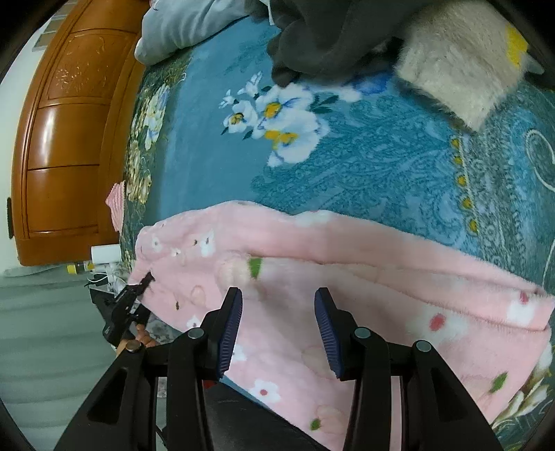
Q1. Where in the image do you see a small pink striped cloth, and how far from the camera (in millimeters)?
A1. column 116, row 205, 665 mm

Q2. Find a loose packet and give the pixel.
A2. not in this picture

